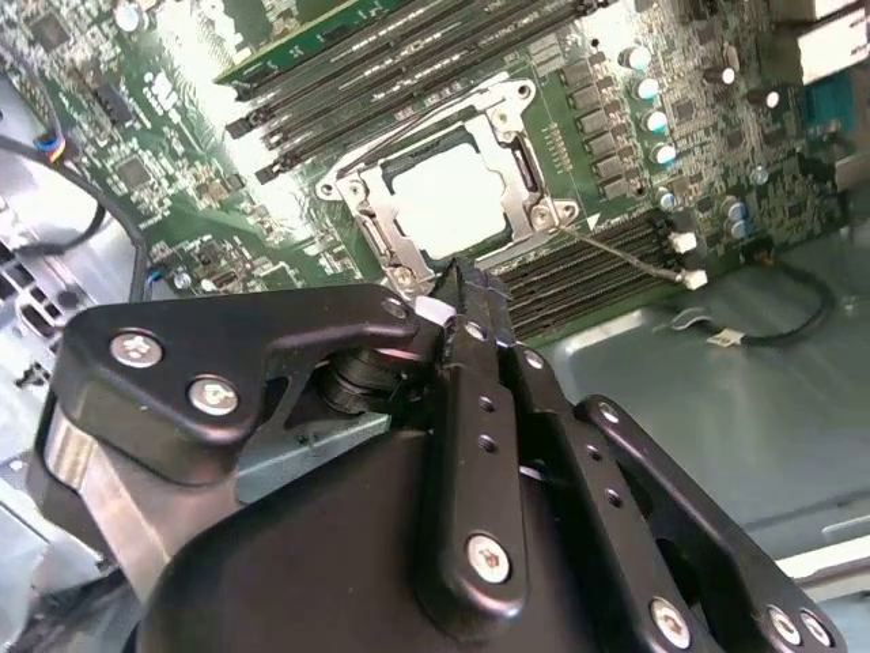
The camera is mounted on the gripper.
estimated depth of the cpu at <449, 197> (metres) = 0.235
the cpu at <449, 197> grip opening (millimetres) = 48
